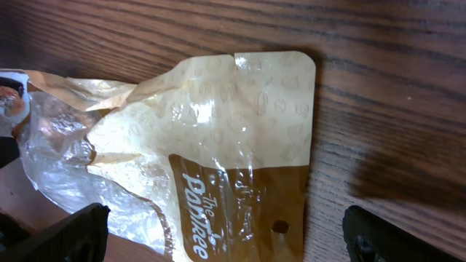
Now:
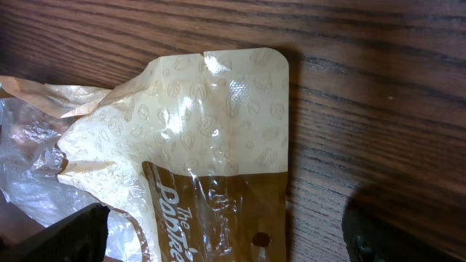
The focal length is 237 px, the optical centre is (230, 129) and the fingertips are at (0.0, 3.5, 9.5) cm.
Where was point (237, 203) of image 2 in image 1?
[260, 193]
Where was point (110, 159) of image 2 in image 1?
[137, 151]
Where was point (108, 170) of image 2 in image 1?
[135, 162]
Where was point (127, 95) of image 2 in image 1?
[158, 92]
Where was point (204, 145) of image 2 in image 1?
[232, 140]
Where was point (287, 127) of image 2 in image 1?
[311, 125]
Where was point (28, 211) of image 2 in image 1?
[56, 198]
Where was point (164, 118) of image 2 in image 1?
[195, 115]
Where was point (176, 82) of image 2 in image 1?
[208, 82]
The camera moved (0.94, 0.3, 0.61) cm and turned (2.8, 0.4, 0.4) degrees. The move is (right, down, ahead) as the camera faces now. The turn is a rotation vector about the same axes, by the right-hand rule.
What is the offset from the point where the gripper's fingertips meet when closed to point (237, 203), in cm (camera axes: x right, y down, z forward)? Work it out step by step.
Same point in image 1: (260, 193)
Lens distortion: small
With the camera's turn undone = (260, 193) rotated by (-2.8, -0.4, -0.4) degrees = (259, 205)
Disparity in x = 259 - 237 = 22 px
Pixels from centre = 259 - 230 = 29 px
Depth = (focal length · move right - pixels from centre · move ahead) / disparity = (237 · 0.94 - 29 · 0.61) / 22 = (222.78 - 17.69) / 22 = 205.09 / 22 = 9.3 cm
Right of the camera = (x - centre x) · depth / focal length = (237 - 230) · 9.3 / 237 = 0.3 cm
Down from the camera = (y - centre y) · depth / focal length = (203 - 129) · 9.3 / 237 = 2.9 cm
Offset = (right, down, depth) - fingertips = (0.3, 2.9, 9.3) - (0.0, 3.5, 9.5) = (0.3, -0.6, -0.2) cm
Between the fingers? yes
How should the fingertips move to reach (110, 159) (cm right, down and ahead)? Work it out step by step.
Same point in image 1: (137, 151)
Lens distortion: small
With the camera's turn undone = (137, 151) rotated by (-2.8, -0.4, -0.4) degrees = (135, 163)
Disparity in x = 135 - 110 = 25 px
Pixels from centre = 135 - 230 = -95 px
Depth = (focal length · move right - pixels from centre · move ahead) / disparity = (237 · 0.94 - (-95) · 0.61) / 25 = (222.78 - (-57.95)) / 25 = 280.73 / 25 = 11.2 cm
Right of the camera = (x - centre x) · depth / focal length = (110 - 230) · 11.2 / 237 = -5.7 cm
Down from the camera = (y - centre y) · depth / focal length = (159 - 129) · 11.2 / 237 = 1.4 cm
Offset = (right, down, depth) - fingertips = (-5.7, 1.4, 11.2) - (0.0, 3.5, 9.5) = (-5.7, -2.1, 1.7) cm
Between the fingers? no
